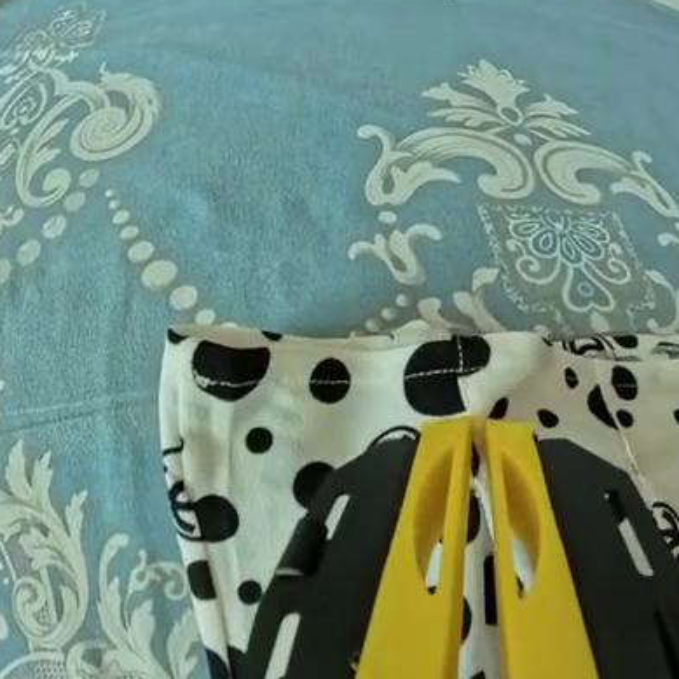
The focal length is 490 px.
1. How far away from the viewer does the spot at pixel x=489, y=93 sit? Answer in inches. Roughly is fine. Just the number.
22
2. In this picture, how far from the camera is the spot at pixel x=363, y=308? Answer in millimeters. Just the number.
415
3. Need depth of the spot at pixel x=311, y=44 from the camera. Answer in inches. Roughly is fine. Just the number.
23
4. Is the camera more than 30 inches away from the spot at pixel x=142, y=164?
no
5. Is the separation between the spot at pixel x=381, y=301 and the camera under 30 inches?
yes
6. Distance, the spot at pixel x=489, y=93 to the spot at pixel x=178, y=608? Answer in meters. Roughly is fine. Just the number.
0.62
